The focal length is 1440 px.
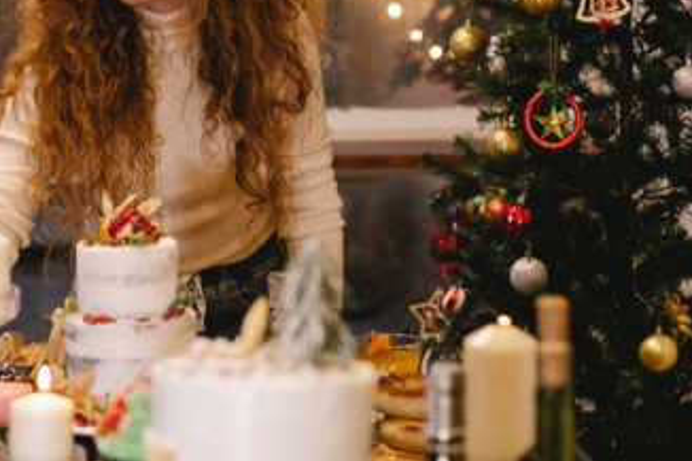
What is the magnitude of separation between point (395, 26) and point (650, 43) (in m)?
1.27

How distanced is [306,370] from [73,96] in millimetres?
1422

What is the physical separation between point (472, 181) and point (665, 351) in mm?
504

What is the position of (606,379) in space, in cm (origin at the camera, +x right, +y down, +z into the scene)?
(48, 27, 275)

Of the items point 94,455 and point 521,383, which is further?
point 94,455

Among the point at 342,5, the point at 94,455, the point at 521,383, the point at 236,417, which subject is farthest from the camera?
the point at 342,5

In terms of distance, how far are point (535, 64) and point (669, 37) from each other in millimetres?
245

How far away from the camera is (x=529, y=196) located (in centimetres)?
277

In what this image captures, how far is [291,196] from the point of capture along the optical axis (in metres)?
2.42

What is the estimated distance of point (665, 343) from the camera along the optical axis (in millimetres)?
2623

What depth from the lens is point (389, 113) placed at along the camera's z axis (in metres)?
3.97

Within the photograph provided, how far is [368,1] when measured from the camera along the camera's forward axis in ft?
12.9

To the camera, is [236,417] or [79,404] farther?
[79,404]

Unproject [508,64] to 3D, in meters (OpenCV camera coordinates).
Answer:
(0.31, -0.31, 2.77)

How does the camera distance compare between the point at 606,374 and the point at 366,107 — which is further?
the point at 366,107

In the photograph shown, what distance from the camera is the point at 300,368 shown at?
102 cm

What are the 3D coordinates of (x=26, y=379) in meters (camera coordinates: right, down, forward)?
(-0.44, 0.21, 1.97)

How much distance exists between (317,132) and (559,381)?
1.42 metres

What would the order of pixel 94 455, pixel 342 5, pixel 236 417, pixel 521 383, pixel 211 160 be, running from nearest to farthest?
1. pixel 236 417
2. pixel 521 383
3. pixel 94 455
4. pixel 211 160
5. pixel 342 5

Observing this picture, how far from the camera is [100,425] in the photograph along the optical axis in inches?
49.1

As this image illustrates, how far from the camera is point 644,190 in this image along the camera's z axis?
2857 millimetres

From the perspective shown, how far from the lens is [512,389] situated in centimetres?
123

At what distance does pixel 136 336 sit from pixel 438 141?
2.24m
